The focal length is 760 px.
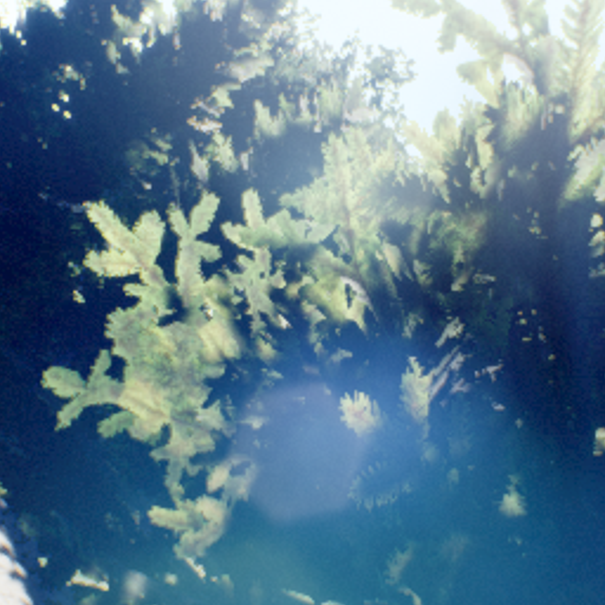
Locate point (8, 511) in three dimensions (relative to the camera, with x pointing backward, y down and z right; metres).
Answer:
(-11.38, 3.04, -4.25)

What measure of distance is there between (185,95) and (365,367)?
19343 mm

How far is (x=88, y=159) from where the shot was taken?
71.3 ft

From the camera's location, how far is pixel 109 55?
23.6m

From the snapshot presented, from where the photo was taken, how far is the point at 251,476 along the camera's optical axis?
6632 mm

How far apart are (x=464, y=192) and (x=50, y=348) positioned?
1890 cm

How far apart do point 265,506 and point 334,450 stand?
1.12 m

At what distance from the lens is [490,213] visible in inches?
136

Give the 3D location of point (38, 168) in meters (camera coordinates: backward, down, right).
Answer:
(-22.03, -3.82, -7.43)

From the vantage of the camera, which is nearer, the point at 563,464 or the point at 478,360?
the point at 478,360

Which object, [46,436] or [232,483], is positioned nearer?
[232,483]

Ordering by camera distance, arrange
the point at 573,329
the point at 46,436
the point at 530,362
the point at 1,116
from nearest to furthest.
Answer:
the point at 573,329, the point at 530,362, the point at 46,436, the point at 1,116

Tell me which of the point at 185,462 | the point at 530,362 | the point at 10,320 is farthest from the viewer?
the point at 10,320

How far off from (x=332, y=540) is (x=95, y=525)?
31.4 ft

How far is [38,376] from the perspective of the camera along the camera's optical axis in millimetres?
19206

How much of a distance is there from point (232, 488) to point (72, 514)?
28.5ft

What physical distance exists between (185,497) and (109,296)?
11.8 meters

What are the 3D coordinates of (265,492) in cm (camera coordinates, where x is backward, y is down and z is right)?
(-682, 170, -31)

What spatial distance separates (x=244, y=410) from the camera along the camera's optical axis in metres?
6.67

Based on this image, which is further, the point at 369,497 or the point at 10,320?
the point at 10,320

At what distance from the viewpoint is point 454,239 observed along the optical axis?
344cm

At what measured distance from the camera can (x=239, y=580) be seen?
22.8ft

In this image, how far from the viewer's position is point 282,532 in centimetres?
650
